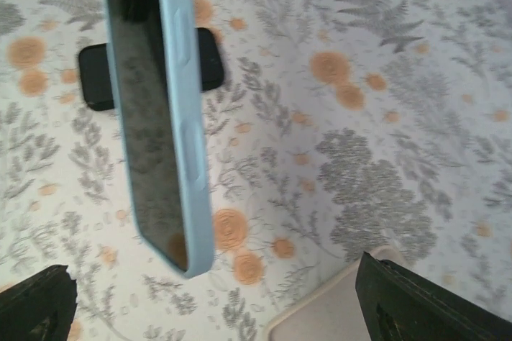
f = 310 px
Depth-wise, along the approach, the case seen at column 182, row 60 lies in front of the fingers by 4.1 centimeters.
The sideways and vertical offset from the gripper's axis to the case seen at column 182, row 60 is 1.5 centimeters left and 6.0 centimeters up.
The phone seen at column 152, row 46 lies at roughly 11.5 centimeters from the camera.
The left/right displacement of the phone seen at column 152, row 46 relative to the tool tip is 2.7 centimeters left.
Seen from the hand camera, aiming at the phone seen at column 152, row 46 calls for a shift up.
